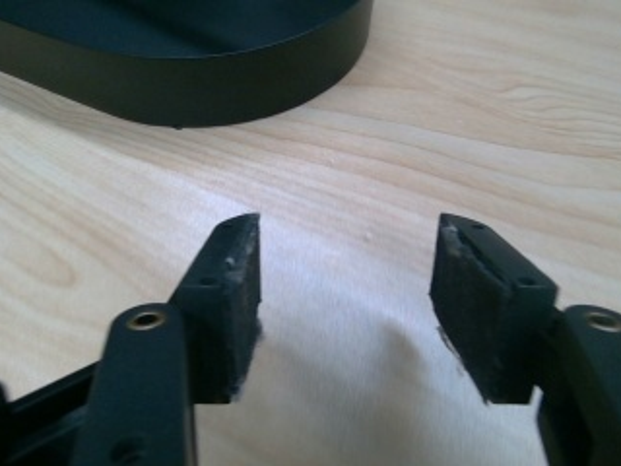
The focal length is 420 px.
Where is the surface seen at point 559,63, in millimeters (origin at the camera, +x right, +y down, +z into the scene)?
(113, -77, 189)

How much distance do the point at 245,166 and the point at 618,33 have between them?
19.5cm

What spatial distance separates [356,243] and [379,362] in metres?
0.038

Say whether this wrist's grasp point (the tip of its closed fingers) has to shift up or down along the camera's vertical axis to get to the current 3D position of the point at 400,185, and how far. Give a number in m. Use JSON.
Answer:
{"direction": "up", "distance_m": 0.023}

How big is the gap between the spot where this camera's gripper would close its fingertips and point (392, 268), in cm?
2.4

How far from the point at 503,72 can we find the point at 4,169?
20.1 cm

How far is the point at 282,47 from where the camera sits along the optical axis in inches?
5.60

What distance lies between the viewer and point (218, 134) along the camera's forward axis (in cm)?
15.9

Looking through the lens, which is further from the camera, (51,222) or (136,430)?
(51,222)

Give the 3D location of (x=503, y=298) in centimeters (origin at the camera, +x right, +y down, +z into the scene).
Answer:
(3.2, 1.1, 7.0)

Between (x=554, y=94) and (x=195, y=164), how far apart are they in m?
0.151

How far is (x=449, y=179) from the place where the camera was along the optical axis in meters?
0.149

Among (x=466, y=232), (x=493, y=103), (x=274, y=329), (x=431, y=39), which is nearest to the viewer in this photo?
(x=466, y=232)

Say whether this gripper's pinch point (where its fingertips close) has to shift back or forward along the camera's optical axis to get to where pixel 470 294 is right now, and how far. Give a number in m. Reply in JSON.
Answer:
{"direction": "back", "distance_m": 0.031}

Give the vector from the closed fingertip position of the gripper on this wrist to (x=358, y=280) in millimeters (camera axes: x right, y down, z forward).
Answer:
(5, 8, 15)

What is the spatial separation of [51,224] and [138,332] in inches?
3.64

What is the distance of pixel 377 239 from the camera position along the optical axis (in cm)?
13.5

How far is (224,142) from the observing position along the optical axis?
0.157m

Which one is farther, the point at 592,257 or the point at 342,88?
the point at 342,88

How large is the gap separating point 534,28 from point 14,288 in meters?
0.242

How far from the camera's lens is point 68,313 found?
120 millimetres

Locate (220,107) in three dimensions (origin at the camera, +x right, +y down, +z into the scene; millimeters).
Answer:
(-33, -46, 154)

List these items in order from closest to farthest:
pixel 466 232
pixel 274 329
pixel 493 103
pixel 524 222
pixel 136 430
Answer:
pixel 136 430 < pixel 466 232 < pixel 274 329 < pixel 524 222 < pixel 493 103

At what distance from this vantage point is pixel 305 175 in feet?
0.489

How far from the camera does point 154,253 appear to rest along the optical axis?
13.1 cm

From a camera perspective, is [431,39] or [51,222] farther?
[431,39]

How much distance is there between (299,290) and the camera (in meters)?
0.125
